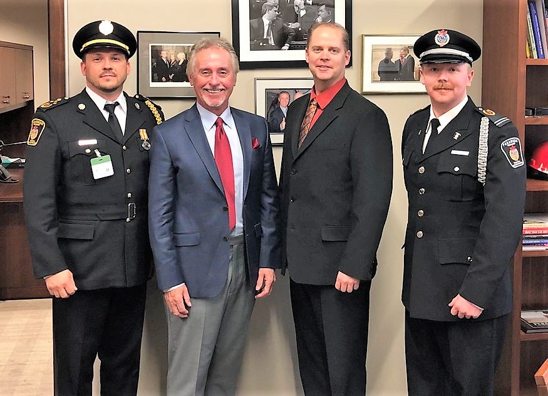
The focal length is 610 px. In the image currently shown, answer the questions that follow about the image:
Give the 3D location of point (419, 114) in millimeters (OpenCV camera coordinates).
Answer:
(516, -297, 2174)

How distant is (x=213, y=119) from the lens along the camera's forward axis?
7.11ft

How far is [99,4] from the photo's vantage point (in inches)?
99.0

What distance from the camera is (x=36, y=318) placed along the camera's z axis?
4.41m

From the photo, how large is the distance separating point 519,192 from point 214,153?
1004 millimetres

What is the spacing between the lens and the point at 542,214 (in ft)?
8.88

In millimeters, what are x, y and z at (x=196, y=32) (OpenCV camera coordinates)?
(-326, -695, 2568)

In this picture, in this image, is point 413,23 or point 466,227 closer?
point 466,227

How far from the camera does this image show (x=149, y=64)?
256cm

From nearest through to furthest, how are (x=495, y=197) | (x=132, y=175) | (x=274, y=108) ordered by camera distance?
(x=495, y=197) → (x=132, y=175) → (x=274, y=108)

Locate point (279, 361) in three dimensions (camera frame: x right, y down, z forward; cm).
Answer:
(3, 74, 275)

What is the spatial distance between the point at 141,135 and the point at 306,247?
0.72 meters

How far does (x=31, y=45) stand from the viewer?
244 inches

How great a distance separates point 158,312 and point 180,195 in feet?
2.57

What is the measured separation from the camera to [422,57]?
200 centimetres

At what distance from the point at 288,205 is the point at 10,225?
327 cm

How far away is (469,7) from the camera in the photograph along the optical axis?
2664 millimetres

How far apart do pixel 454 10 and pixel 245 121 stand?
3.69 ft

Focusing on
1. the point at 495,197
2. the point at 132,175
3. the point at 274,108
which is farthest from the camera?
the point at 274,108

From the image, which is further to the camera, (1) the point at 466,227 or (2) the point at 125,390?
(2) the point at 125,390

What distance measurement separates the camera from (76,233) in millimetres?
2109

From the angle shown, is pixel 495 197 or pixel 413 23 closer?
pixel 495 197

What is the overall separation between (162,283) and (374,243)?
0.73m
